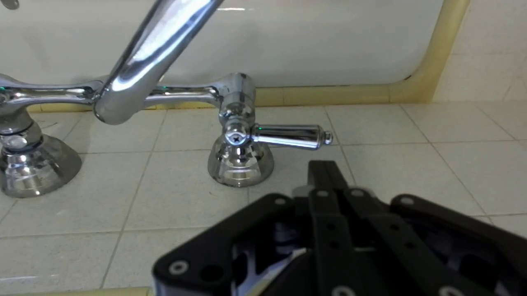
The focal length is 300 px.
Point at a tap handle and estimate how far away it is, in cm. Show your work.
Pixel: (306, 137)
Edge pixels: (250, 136), (332, 137)
Apparent span = √((332 − 250)² + (137 − 136)²) = 82 px
Actual span ≈ 6.2 cm
Depth = focal length × actual span / apparent span = 300 × 6.2 / 82 = 22.7 cm
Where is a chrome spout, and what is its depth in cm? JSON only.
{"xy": [176, 17], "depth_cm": 16.5}
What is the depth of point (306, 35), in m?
0.39
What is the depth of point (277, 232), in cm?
11.8
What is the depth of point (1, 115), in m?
0.25
